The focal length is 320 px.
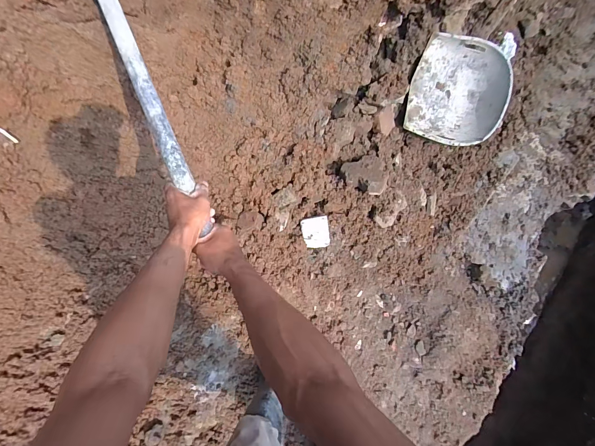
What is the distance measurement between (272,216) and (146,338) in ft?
2.294

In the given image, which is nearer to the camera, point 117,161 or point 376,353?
point 117,161

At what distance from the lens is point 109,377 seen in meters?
0.322

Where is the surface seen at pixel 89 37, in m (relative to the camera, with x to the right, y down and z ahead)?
(-0.487, -0.432, 0.746)

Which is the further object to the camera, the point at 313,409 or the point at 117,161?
the point at 117,161

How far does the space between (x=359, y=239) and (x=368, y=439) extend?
3.108 feet

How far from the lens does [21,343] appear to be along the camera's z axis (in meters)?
1.001

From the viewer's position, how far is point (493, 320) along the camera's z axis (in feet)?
4.618

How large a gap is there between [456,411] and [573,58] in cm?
185.4

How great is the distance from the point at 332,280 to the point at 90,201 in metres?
0.856

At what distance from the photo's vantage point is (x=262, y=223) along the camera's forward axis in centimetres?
105.1

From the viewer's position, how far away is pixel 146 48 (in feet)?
2.542

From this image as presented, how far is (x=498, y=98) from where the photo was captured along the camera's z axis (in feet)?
4.005

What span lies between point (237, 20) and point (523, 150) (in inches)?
57.93

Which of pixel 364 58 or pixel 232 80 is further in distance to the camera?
pixel 364 58

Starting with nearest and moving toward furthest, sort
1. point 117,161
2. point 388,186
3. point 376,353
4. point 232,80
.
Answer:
point 232,80 → point 117,161 → point 388,186 → point 376,353

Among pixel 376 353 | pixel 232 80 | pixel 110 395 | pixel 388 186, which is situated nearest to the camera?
pixel 110 395

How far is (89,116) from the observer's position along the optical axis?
2.897 feet

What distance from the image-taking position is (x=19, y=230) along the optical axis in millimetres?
934

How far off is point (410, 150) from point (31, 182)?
128.2 centimetres

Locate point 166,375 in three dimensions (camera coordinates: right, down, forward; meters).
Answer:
(-0.452, 0.526, 1.101)

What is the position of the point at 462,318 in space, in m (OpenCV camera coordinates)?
(0.714, 0.412, 1.378)

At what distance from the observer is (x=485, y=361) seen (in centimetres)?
137.9
